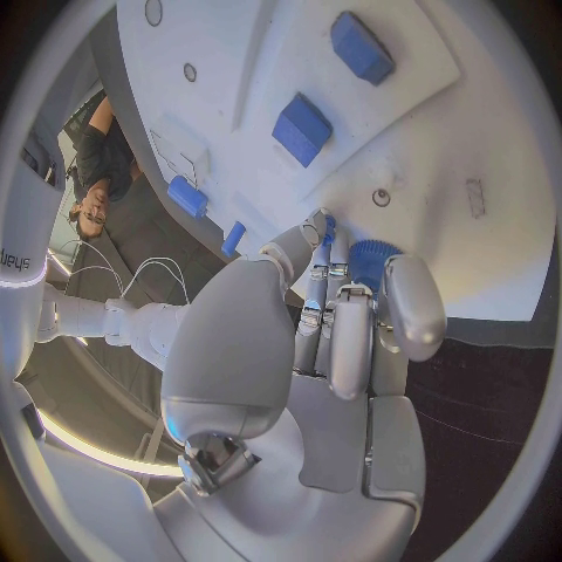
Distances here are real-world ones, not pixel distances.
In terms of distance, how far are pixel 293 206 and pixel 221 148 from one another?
3.00 inches

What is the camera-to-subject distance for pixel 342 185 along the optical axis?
0.085 meters

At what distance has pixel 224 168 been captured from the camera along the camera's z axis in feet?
0.446

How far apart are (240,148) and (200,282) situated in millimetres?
1085

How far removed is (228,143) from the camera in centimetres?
10.5

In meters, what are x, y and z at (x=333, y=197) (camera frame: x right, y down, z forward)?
(0.032, -0.045, 0.096)

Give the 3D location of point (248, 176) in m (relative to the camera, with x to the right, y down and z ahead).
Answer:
(-0.031, -0.075, 0.127)

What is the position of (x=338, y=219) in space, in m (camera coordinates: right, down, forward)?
(0.039, -0.036, 0.107)

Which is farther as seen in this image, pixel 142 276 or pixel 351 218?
pixel 142 276

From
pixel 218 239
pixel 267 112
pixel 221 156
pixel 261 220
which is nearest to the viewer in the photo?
pixel 267 112

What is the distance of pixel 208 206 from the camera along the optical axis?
23.7 cm

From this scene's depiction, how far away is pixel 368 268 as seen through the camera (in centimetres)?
10.2

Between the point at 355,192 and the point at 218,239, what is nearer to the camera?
the point at 355,192

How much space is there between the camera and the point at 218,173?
0.490 feet

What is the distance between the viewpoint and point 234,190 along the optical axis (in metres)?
0.157

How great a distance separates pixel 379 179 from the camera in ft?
0.223

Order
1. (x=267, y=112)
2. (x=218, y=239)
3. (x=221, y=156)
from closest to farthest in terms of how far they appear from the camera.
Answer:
(x=267, y=112) < (x=221, y=156) < (x=218, y=239)

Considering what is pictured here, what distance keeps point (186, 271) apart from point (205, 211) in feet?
3.092

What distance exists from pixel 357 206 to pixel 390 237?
0.091 ft

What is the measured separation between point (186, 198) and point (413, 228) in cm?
26.3

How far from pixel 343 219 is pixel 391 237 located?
35 millimetres

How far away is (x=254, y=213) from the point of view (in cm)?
16.7

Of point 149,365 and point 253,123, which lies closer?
point 253,123
